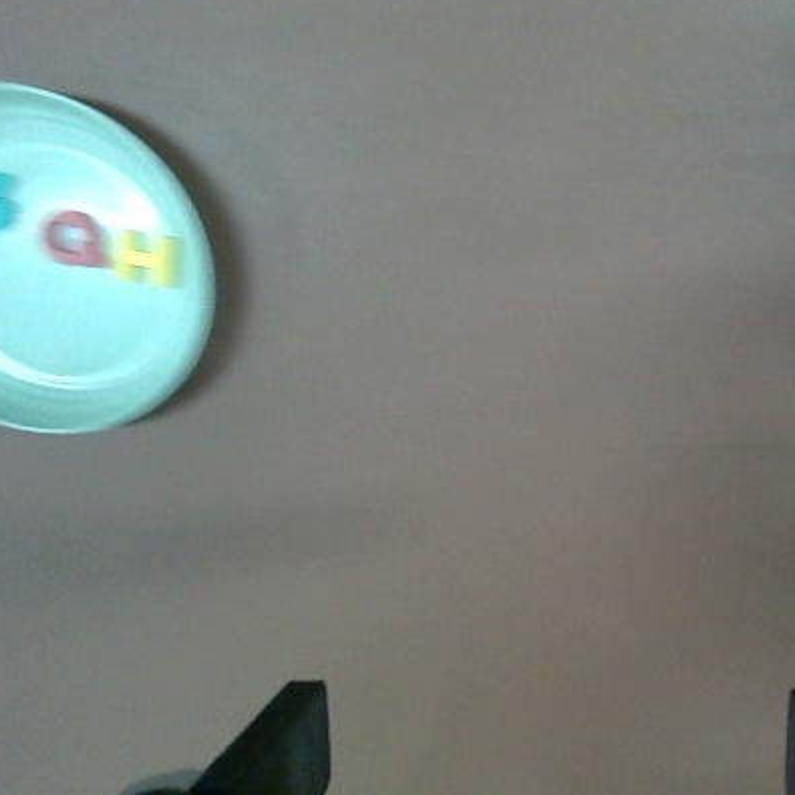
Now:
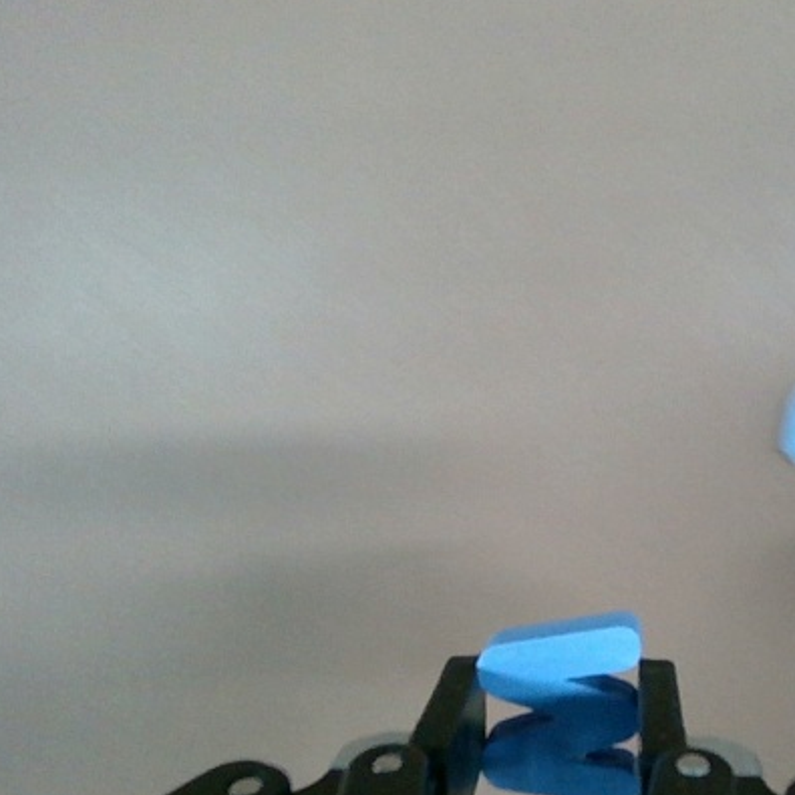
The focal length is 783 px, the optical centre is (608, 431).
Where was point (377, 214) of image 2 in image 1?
[653, 90]
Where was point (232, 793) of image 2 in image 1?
on the gripper
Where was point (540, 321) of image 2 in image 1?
[762, 160]
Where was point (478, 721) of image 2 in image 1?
on the gripper
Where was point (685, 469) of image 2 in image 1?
out of view
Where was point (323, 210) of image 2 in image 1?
[615, 89]
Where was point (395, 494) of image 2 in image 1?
[668, 285]
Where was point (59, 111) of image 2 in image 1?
[426, 24]
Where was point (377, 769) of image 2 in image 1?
on the gripper
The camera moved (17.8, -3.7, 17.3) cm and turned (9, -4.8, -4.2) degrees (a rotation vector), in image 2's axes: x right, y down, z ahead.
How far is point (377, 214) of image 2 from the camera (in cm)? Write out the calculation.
Same point in image 1: (653, 90)
Lens distortion: small
Without the rotation = (653, 90) rotated by (-9, 4.8, 4.2) degrees = (735, 232)
Shift in x = 735 - 377 = 358 px
Pixels from centre = 735 - 608 = 127 px
Depth = (focal length * move right - pixels from centre * move ahead) / shift = (783 * 17.8 - 127 * 17.3) / 358 = (13937.4 - 2197.1) / 358 = 11740.3 / 358 = 32.8 cm
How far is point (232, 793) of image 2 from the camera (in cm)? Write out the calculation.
Same point in image 1: it moves with the camera, so can't triangulate
Estimated depth ≈ 10.6 cm
